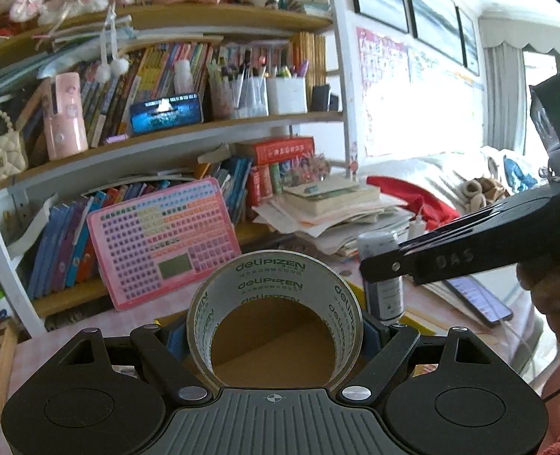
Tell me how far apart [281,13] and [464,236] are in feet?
2.422

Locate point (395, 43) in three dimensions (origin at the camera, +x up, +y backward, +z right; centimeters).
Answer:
(106.4, -125.0, 66.1)

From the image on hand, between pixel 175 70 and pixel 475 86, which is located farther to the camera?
pixel 475 86

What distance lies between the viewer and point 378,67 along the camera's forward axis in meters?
1.227

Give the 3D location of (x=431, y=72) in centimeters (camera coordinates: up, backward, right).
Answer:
(109.5, -151.9, 105.4)

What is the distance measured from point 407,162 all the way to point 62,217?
144.4 cm

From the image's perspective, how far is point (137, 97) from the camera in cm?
52.4

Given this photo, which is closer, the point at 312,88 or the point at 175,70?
the point at 175,70

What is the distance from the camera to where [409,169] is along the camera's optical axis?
124.9 centimetres

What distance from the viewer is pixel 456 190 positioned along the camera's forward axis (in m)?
1.408

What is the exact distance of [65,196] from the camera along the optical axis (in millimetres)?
604

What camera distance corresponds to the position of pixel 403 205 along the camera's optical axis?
27.60 inches

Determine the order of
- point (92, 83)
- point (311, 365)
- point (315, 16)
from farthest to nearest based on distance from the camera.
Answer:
point (315, 16), point (92, 83), point (311, 365)

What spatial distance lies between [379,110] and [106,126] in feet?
4.132

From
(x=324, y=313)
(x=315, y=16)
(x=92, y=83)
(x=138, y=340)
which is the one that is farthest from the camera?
(x=315, y=16)

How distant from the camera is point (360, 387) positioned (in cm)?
6.0

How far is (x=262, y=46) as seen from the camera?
655 mm

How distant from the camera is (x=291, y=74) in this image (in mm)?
649

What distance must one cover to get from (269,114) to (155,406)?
0.681 meters

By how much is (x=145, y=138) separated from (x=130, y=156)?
0.705 ft

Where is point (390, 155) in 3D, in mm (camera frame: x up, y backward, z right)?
(401, -1422, 608)

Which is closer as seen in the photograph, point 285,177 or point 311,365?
point 311,365

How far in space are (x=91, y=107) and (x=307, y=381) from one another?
668 millimetres
